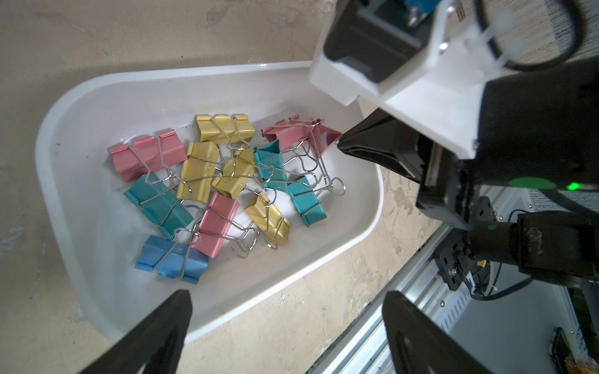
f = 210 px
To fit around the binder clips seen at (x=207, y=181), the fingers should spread 2.8 centimetres.
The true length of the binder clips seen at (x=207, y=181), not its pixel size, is 5.0 centimetres.
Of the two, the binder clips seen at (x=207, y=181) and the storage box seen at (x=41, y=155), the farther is the binder clips.
